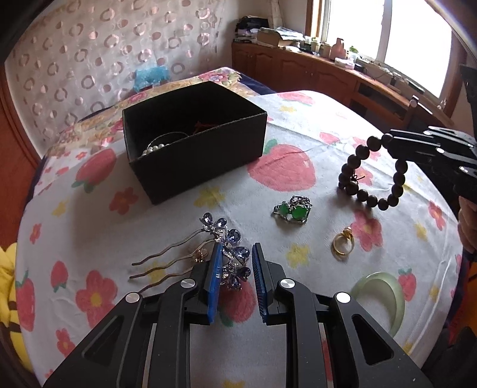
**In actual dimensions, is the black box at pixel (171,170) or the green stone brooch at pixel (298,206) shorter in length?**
the green stone brooch

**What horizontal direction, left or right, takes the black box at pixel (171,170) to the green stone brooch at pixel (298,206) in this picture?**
right

